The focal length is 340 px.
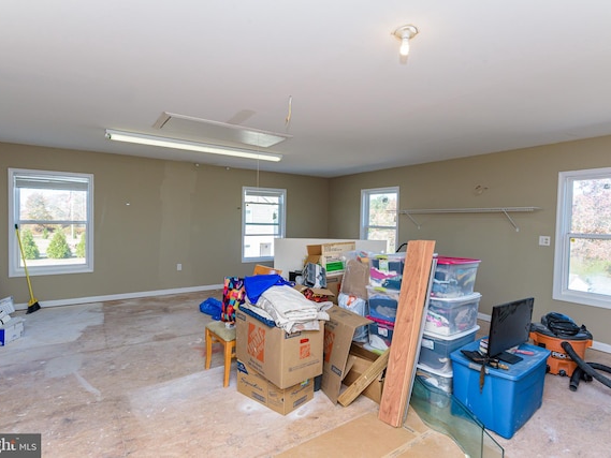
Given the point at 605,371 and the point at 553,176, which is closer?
the point at 605,371

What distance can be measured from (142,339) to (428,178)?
4748 mm

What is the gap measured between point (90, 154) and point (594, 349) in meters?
7.17

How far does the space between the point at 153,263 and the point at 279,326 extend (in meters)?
4.30

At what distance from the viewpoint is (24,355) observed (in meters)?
3.39

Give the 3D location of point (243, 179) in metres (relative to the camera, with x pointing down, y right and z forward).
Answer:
(-0.97, -1.23, 6.67)

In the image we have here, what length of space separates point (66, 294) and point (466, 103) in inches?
232

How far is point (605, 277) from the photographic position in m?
3.74

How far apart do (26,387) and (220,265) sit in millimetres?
3832

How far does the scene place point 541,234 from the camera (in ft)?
13.7

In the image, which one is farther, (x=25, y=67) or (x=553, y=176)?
(x=553, y=176)

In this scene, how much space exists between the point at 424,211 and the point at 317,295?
10.6 feet

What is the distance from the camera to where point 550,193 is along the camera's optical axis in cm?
409

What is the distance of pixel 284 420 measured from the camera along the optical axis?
2364mm

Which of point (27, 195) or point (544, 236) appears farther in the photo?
point (27, 195)

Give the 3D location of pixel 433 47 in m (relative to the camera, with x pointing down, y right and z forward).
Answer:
(-1.04, 0.73, 1.91)

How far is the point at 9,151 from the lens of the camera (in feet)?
15.5

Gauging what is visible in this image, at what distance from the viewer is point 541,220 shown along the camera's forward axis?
418 centimetres

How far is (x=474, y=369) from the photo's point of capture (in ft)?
7.50

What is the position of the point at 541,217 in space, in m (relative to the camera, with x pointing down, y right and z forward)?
(-0.15, 2.96, 4.18)

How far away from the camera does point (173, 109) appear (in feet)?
10.3

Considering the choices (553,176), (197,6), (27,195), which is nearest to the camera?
(197,6)

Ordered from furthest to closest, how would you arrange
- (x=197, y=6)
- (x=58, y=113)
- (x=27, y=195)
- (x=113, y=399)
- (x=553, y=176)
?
(x=27, y=195), (x=553, y=176), (x=58, y=113), (x=113, y=399), (x=197, y=6)
